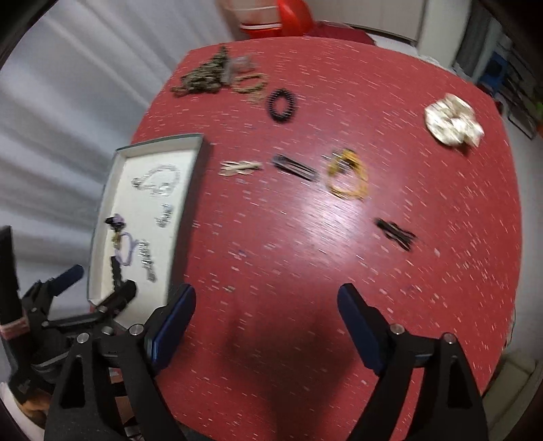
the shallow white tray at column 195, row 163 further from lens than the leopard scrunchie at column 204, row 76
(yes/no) No
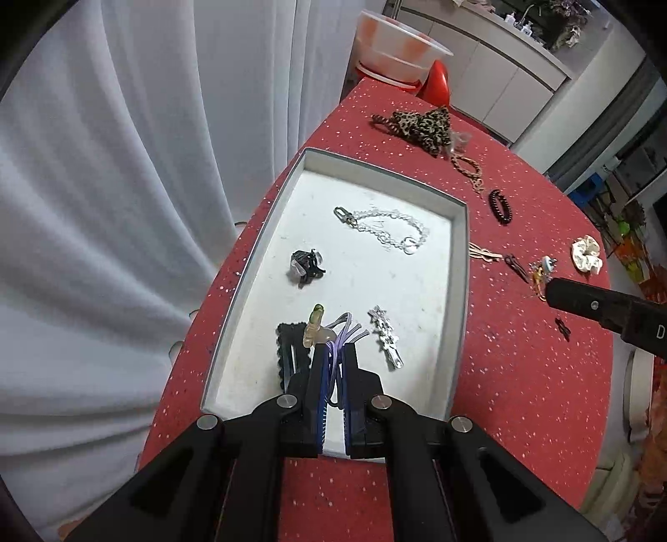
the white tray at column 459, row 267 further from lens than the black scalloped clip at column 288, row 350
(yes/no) Yes
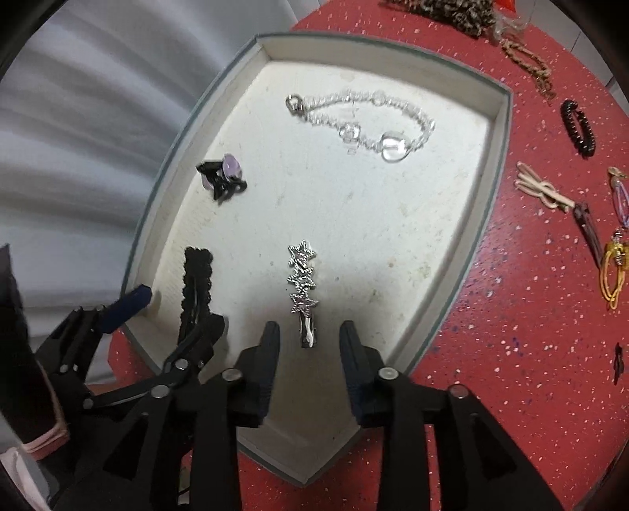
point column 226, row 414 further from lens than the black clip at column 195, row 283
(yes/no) No
